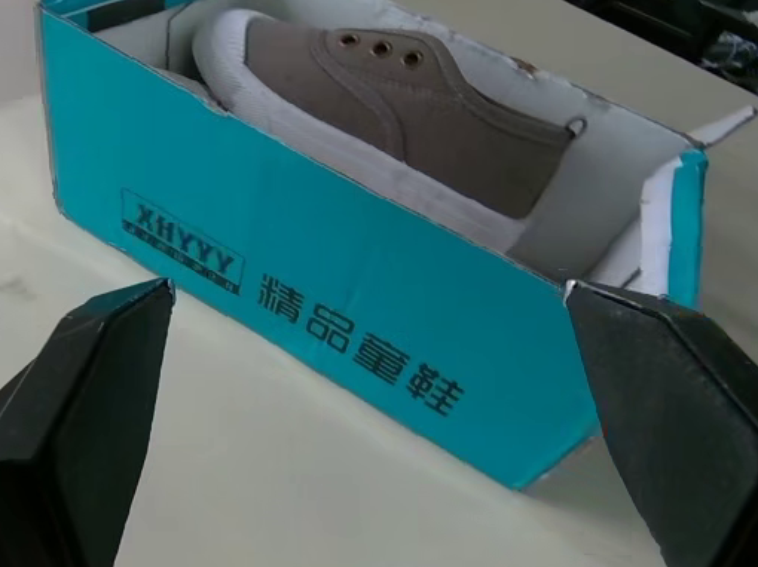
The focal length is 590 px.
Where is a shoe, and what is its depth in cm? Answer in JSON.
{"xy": [379, 106], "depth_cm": 20.8}
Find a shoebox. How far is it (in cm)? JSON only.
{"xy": [446, 330], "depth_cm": 16.9}
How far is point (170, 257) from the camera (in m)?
0.212
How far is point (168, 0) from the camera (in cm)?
22.3
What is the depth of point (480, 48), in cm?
23.7
